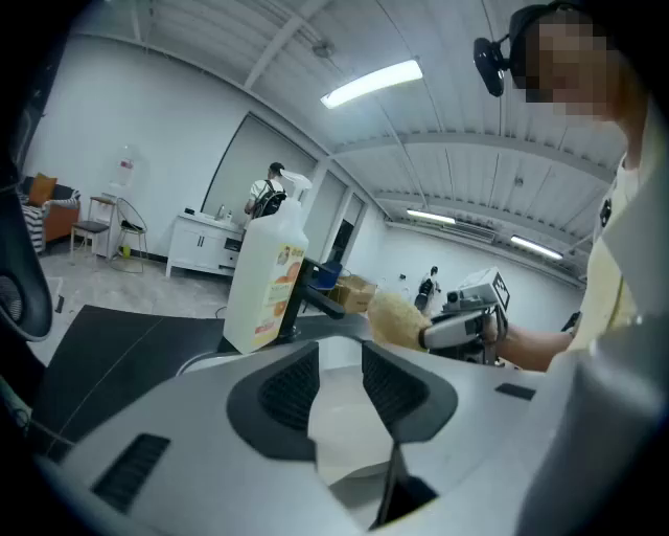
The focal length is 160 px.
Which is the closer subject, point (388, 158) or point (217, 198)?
point (217, 198)

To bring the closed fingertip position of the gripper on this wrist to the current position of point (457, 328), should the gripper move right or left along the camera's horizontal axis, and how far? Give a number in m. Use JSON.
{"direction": "right", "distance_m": 0.139}

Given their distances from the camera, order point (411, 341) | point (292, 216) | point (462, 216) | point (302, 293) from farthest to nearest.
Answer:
point (462, 216) > point (302, 293) > point (292, 216) > point (411, 341)

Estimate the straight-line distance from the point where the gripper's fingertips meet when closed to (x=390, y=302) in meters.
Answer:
0.097

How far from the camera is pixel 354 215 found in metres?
4.154

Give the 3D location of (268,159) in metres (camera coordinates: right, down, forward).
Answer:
(-1.179, -1.833, 2.274)

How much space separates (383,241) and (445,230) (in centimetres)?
187.6

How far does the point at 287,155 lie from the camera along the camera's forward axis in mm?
2475

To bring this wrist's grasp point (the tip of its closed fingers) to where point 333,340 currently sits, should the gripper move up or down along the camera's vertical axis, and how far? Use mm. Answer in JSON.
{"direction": "down", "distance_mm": 161}

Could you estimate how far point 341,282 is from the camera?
295.5cm

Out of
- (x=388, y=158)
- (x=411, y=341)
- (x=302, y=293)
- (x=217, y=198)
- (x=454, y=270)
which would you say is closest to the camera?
(x=411, y=341)

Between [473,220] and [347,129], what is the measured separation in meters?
3.256

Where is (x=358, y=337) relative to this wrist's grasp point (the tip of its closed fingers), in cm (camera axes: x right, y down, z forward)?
(5.8, 17.1, 35.8)

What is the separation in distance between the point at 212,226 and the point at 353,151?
2489mm

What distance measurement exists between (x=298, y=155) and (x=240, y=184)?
1.238 metres

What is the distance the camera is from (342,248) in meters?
4.244

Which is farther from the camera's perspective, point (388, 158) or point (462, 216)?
point (462, 216)

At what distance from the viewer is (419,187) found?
265.9 centimetres

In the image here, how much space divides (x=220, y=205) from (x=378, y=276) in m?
4.351

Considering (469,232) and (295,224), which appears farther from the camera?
(469,232)

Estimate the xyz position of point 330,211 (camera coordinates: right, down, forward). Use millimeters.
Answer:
(-142, -1276, 3573)

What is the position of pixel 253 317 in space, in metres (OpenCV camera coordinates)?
(-0.128, 0.079, 0.219)

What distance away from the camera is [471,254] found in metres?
3.259

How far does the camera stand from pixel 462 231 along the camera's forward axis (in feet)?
10.667

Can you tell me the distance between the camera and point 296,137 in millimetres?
2318

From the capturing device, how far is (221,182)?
190.5 centimetres

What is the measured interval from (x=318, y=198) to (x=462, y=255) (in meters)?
3.812
